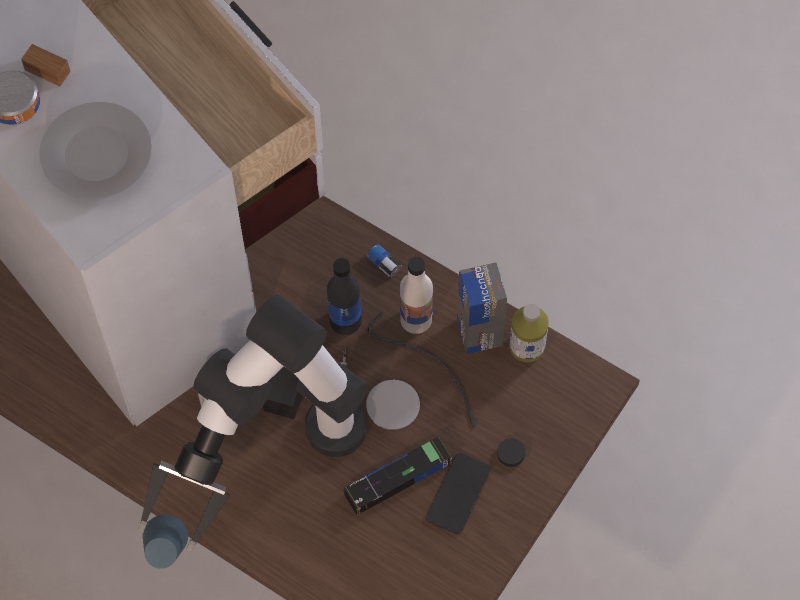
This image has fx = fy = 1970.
Question: Tell me the distance from the camera to the block seen at 45,65. [cm] Digits only.
Answer: 316

Question: From where the camera is, is the bottle seen at 416,298 the more distant one compared to the point at 335,135?
Answer: No

Question: how much farther is the point at 328,339 compared to the plate seen at 95,150
[cm] Digits only.
Answer: 56

Question: What depth does the camera see the point at 426,304 at? [cm] Digits only.
Answer: 359

Question: Can you tell how far the point at 150,335 is from the camera? [cm] Digits only.
Answer: 336

Question: How far away does the point at 356,491 sit from the point where this was shot? [cm] Digits only.
Answer: 352

